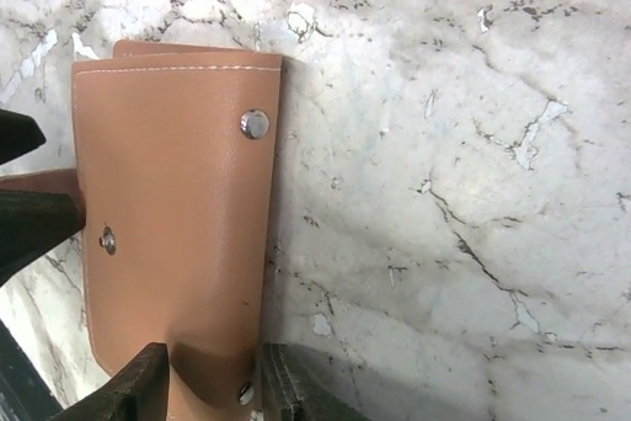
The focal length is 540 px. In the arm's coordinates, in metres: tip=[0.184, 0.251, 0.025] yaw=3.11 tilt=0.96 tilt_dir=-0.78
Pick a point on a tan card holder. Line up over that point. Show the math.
Tan card holder: at (174, 104)
Going straight down, the gripper lands at: (216, 352)
Offset right in the image ≈ -0.006 m
Offset up in the image ≈ 0.066 m
Image right, in the arm's axes = (cos(yaw), sin(yaw)) = (cos(3.11), sin(3.11)) = (-1.000, 0.032)
Image up, in the arm's axes = (-sin(yaw), cos(yaw)) = (-0.032, -1.000)
Move = offset right · image right + offset up · image up = -0.006 · (-1.000, 0.032) + 0.066 · (-0.032, -1.000) = (0.004, -0.066) m
New position = tip + move = (0.184, 0.251) + (0.004, -0.066) = (0.188, 0.185) m
Distance to move = √(0.004² + (-0.066)²) = 0.066 m
Already lined up (within 0.02 m)? 0.066 ≥ 0.02, so no
